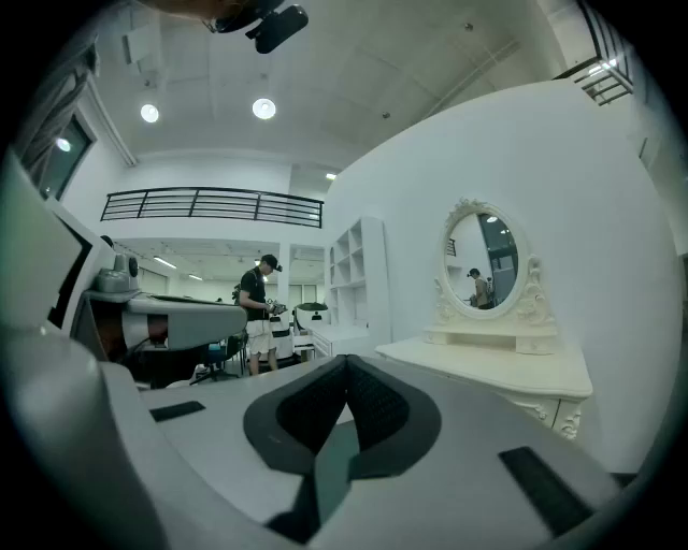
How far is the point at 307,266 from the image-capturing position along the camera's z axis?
538.2 cm

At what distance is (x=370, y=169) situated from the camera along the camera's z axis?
6.155 ft

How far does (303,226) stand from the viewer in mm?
3466

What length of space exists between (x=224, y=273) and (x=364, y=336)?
5.920 meters

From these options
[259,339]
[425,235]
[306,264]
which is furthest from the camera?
[306,264]

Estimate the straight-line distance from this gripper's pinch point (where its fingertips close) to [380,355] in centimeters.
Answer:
89.1

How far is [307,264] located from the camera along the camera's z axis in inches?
207.45

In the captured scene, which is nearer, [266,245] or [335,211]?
[335,211]

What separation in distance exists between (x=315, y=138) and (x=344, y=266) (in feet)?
12.889

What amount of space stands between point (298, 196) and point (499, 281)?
4.574 meters

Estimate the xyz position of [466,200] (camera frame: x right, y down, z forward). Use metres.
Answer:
(0.709, -0.462, 0.791)

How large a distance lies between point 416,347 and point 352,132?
5.261 meters

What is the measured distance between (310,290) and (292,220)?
3.107m

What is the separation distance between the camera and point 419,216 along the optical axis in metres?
1.191

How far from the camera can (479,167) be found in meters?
0.716

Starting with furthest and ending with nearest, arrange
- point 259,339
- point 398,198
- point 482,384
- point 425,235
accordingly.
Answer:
1. point 259,339
2. point 398,198
3. point 425,235
4. point 482,384

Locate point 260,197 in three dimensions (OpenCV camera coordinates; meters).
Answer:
(-2.017, -1.875, 3.296)

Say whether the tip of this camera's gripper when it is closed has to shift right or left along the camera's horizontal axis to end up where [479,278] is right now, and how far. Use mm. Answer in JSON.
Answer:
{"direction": "right", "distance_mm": 764}

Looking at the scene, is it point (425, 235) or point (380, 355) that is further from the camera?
point (425, 235)

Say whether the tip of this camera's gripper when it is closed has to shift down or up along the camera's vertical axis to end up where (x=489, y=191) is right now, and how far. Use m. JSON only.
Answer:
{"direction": "up", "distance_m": 0.546}

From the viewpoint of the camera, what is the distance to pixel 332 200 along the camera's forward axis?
311.7 cm

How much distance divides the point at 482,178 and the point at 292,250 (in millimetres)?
3640

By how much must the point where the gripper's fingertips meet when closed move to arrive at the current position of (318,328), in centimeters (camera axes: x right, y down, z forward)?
(-34.8, 57.8, 184.4)

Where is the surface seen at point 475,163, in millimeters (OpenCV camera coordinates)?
(806, -716, 737)

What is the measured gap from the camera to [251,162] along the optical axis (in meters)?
3.426

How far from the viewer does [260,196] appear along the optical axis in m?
3.273

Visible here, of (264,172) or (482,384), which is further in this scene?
(264,172)
